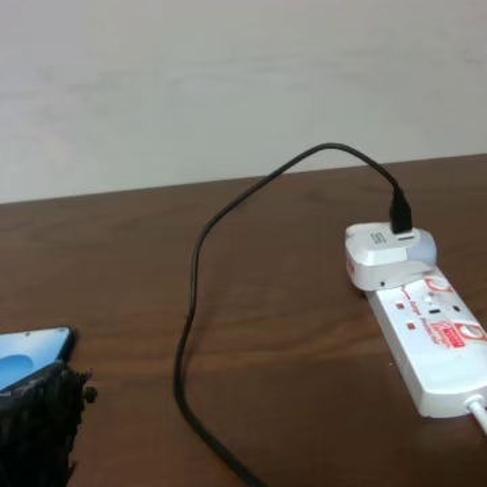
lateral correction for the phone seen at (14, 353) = Left
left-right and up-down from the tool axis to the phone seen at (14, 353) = 21 centimeters left / 15 centimeters down
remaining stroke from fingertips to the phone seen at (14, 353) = 20 centimeters
